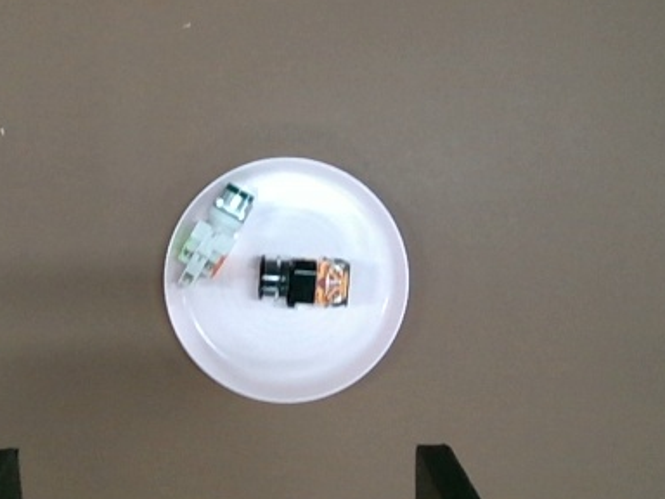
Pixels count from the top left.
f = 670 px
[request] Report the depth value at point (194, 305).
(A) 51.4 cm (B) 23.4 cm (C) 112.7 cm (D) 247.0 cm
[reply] (A) 51.4 cm
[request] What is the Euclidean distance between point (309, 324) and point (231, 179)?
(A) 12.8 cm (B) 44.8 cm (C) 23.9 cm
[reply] (A) 12.8 cm
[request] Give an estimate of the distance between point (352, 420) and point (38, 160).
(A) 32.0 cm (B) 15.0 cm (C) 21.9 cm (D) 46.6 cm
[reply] (A) 32.0 cm
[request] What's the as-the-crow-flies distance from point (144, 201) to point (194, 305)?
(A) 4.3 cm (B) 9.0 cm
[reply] (B) 9.0 cm
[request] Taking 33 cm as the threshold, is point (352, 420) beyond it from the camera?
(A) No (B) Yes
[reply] (B) Yes
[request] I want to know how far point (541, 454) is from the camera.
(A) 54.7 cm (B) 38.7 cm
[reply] (A) 54.7 cm
